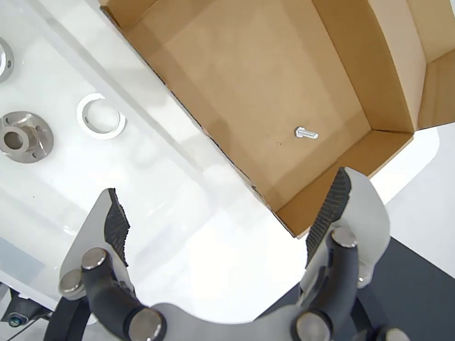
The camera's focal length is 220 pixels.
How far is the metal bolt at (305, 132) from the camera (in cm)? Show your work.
Actual size ≈ 3.3 cm
Opposite edges: (294, 131), (318, 134)
Apparent size = √((318 − 294)² + (134 − 131)²) = 24 px
Depth = focal length × actual size / apparent size = 220 × 3.3 / 24 = 30.2 cm
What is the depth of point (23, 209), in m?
0.26
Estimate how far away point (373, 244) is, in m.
0.08
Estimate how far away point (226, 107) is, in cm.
27.7
